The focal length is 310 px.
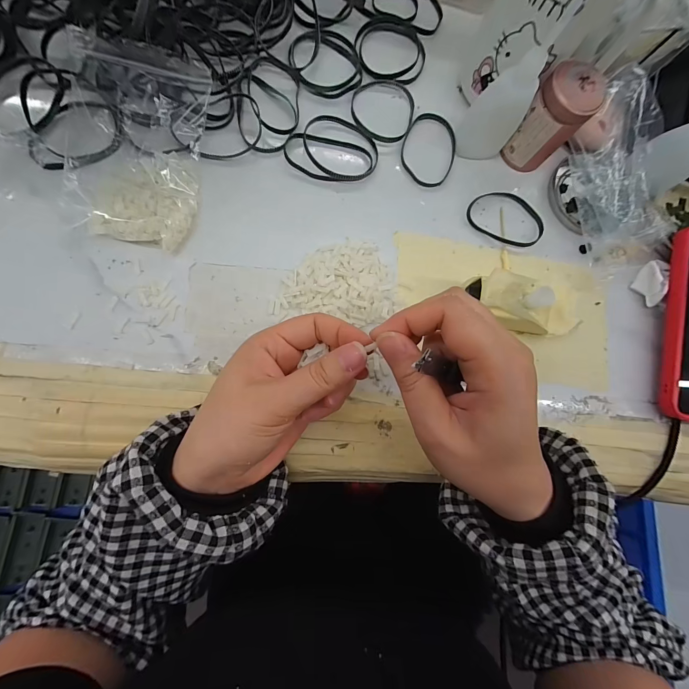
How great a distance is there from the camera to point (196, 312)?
23.9cm

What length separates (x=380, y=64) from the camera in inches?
11.10

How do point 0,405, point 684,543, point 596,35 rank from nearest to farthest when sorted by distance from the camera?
point 0,405 < point 596,35 < point 684,543

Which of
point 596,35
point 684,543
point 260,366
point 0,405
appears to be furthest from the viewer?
point 684,543

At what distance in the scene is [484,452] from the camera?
0.148 meters

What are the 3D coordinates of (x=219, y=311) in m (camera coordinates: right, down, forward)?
(-0.096, -0.025, 0.241)

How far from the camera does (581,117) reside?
0.233 m

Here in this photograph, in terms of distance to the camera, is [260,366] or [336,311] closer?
[260,366]

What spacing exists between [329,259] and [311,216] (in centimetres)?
4.0

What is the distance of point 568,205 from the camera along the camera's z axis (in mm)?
292

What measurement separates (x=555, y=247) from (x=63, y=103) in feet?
1.352

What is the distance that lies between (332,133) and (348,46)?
0.088 metres

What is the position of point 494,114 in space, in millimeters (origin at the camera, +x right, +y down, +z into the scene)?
(118, -182, 250)

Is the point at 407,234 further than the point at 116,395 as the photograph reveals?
Yes

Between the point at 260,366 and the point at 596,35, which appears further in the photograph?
the point at 596,35

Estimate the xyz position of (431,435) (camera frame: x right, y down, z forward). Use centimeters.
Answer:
(4.3, 4.5, 15.6)

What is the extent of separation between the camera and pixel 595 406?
271 millimetres

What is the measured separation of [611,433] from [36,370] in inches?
17.61

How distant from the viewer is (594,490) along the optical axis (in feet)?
0.575

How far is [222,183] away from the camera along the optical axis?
9.88 inches

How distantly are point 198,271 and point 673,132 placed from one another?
402 millimetres

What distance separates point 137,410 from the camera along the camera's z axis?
220 millimetres

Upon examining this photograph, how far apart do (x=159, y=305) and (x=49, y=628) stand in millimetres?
234
